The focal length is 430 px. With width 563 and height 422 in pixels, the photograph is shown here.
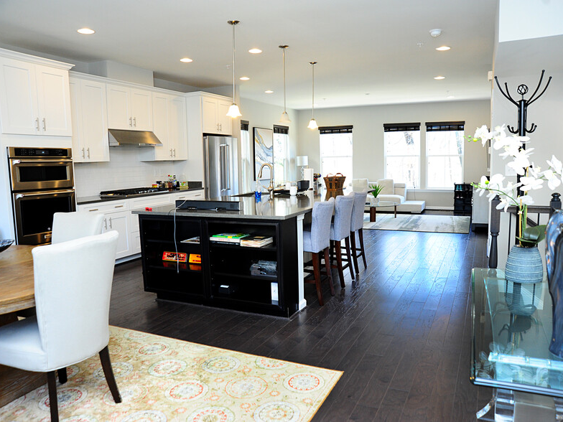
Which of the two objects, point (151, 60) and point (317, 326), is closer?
point (317, 326)

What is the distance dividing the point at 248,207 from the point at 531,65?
2828 millimetres

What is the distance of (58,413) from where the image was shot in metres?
2.23

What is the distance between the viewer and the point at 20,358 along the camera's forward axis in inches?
81.7

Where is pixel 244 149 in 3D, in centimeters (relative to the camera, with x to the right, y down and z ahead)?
(-81, -135, 945)

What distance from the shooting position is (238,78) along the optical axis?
717cm

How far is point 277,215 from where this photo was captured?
132 inches

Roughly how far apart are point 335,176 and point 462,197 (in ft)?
18.3

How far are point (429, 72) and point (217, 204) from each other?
489cm

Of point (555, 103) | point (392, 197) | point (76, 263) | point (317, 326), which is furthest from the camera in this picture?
point (392, 197)

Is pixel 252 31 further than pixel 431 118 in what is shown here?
No

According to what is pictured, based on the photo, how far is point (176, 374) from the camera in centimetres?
269

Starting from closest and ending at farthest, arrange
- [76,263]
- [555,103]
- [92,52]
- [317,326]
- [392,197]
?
1. [76,263]
2. [317,326]
3. [555,103]
4. [92,52]
5. [392,197]

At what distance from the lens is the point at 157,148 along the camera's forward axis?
21.2ft

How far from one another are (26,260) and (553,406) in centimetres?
298

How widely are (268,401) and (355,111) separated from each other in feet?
33.5

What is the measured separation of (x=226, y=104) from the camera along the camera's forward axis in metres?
7.41

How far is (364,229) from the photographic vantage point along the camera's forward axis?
8053mm

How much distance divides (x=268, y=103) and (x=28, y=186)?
6785 mm

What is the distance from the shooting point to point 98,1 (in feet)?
11.9

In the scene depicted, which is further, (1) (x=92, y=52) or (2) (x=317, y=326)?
(1) (x=92, y=52)

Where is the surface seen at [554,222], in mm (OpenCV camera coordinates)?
(984, 40, 1522)

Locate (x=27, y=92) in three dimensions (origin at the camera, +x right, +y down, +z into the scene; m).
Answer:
(-2.61, -1.22, 4.47)
